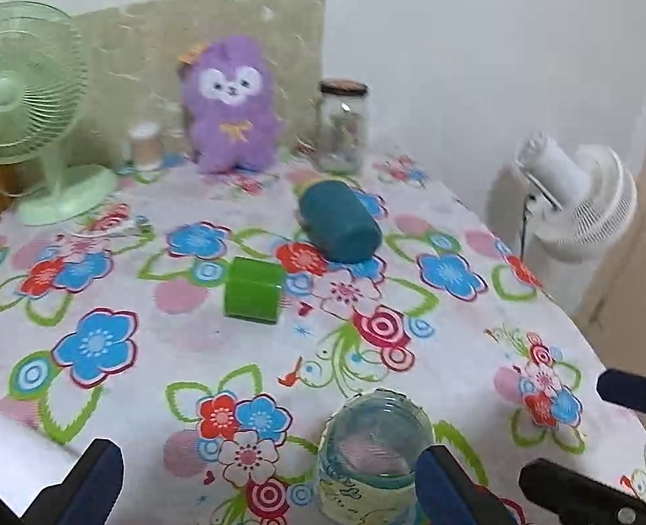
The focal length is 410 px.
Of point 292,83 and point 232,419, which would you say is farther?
point 292,83

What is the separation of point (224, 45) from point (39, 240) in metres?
0.405

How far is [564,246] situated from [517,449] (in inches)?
24.65

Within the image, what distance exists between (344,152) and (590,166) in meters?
0.578

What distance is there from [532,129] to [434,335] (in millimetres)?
766

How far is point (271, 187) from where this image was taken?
58.1 centimetres

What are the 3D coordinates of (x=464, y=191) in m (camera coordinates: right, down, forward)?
(0.333, -0.174, 0.913)

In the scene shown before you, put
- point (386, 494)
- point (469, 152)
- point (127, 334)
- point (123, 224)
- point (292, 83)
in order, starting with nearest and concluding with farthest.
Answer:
1. point (386, 494)
2. point (127, 334)
3. point (123, 224)
4. point (292, 83)
5. point (469, 152)

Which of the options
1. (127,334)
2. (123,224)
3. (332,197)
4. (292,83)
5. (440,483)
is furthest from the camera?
(292,83)

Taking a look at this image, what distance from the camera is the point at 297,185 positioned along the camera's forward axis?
589 mm

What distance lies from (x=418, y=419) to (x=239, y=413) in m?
0.137

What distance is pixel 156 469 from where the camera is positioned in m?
0.233

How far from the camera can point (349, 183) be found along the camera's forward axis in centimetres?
61.0

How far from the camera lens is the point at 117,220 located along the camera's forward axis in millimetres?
493

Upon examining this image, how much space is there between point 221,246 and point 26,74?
0.321 m

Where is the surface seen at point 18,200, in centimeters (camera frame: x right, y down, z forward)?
(-48.3, -12.5, 52.0)

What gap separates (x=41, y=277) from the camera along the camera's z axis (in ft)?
1.280

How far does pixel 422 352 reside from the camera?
345 mm

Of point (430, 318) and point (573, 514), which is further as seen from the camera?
point (430, 318)

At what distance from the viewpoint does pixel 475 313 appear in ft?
1.300

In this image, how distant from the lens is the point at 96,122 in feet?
1.922

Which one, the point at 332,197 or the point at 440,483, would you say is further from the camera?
the point at 332,197

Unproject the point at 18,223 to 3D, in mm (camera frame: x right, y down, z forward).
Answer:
(-450, -80, 487)
